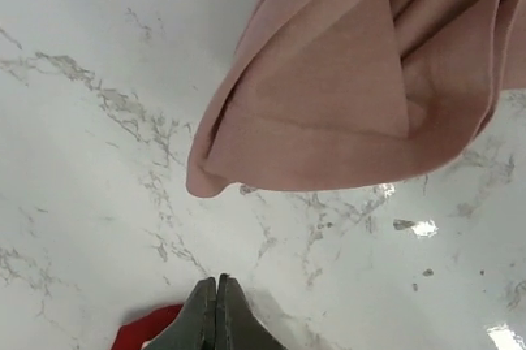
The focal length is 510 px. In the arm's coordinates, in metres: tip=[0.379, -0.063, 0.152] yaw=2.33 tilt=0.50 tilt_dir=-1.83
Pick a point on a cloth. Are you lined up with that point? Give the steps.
Cloth: pixel (392, 25)
Going straight down, the gripper lands at: (292, 146)
Error right in the image ~ 0.042 m
Error up in the image ~ 0.063 m
Image right, in the arm's axes = (cos(yaw), sin(yaw)) = (cos(2.33), sin(2.33)) = (-0.688, 0.725)
Image up, in the arm's axes = (-sin(yaw), cos(yaw)) = (-0.725, -0.688)
Move = error right * image right + error up * image up = 0.042 * (-0.688, 0.725) + 0.063 * (-0.725, -0.688) = (-0.075, -0.013) m
New position = tip + move = (0.379, -0.063) + (-0.075, -0.013) = (0.304, -0.076) m
Length of the move = sqrt((-0.075)**2 + (-0.013)**2) = 0.076 m
Lined up (within 0.02 m)? 0.076 >= 0.02, so no
